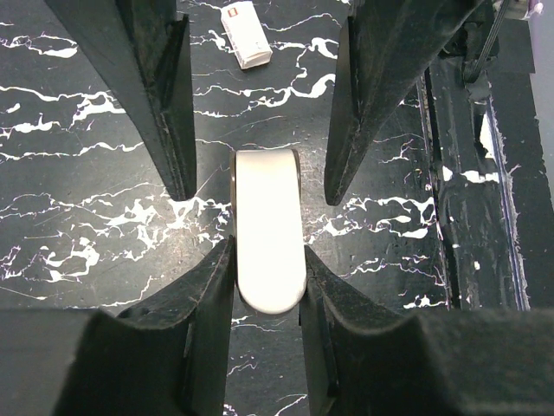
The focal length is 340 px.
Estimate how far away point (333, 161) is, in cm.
13.0
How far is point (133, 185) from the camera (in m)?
0.29
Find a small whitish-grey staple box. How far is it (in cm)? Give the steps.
Position in the image: (239, 17)
Edges: (230, 41), (262, 28)
Size in pixels = sqrt((262 - 230)**2 + (41 - 28)**2) = 35 px
Actual size ~ 3.2 cm
Depth = focal length * actual size / size in pixels = 340 * 3.2 / 35 = 31.1 cm
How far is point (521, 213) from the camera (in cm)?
34.1
